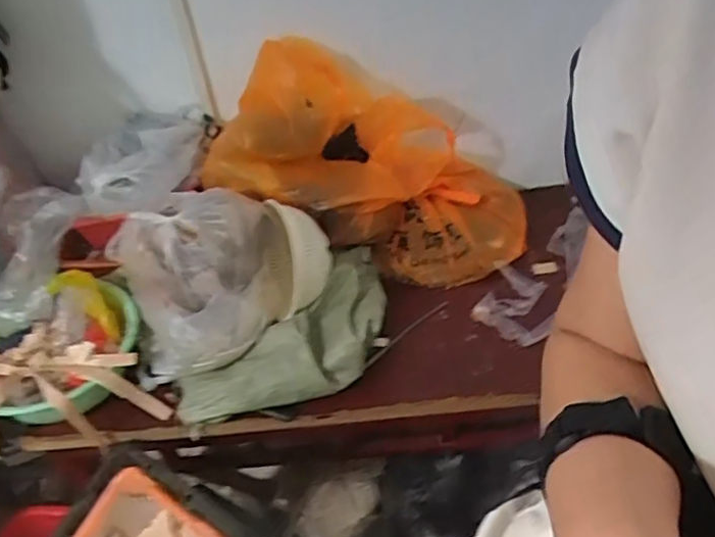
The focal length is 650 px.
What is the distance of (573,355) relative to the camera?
1.232 feet

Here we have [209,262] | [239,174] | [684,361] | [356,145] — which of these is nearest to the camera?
[684,361]

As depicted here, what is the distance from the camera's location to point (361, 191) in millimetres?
1295

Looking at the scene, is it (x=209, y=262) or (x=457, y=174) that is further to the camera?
(x=457, y=174)

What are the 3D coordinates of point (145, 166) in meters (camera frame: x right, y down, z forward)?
(-0.412, -0.197, 1.273)

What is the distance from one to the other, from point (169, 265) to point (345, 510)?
0.672 m

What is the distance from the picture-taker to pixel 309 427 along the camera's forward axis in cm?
119.1

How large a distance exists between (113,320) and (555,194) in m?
0.980

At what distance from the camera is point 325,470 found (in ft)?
4.628

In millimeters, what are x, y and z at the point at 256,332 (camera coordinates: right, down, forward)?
(-186, 117, 1207)

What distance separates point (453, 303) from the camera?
1310 millimetres

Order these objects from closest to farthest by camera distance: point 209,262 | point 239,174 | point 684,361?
point 684,361
point 209,262
point 239,174

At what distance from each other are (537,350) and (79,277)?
88.3 centimetres

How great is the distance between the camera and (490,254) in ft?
4.604

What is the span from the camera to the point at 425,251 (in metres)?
1.371

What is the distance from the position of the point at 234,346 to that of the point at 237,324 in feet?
0.132

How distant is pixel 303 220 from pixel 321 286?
0.129 m

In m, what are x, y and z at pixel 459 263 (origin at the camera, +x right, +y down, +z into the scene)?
(0.214, -0.010, 1.371)

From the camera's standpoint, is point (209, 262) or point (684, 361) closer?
point (684, 361)

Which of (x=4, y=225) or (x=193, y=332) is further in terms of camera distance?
(x=4, y=225)

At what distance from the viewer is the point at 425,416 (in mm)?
1202

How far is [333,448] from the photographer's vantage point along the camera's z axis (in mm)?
1298

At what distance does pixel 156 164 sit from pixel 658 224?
1.147 m
